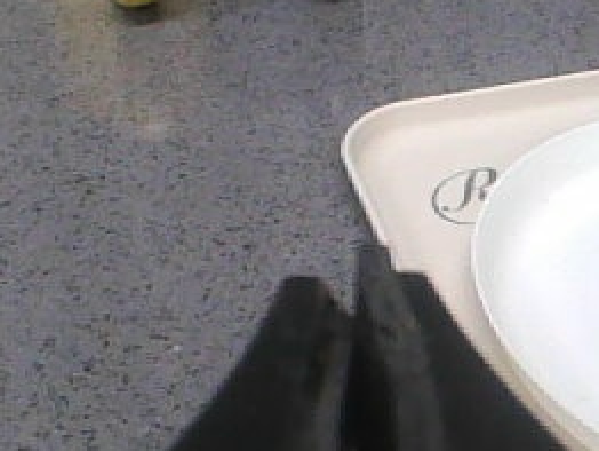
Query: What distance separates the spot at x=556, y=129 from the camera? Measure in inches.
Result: ~17.8 in
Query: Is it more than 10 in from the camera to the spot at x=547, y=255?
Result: yep
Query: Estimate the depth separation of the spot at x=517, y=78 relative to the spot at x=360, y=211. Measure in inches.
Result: ~2.7 in
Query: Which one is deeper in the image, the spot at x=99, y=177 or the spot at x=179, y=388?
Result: the spot at x=99, y=177
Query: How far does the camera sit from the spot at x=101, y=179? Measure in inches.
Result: ~17.4 in
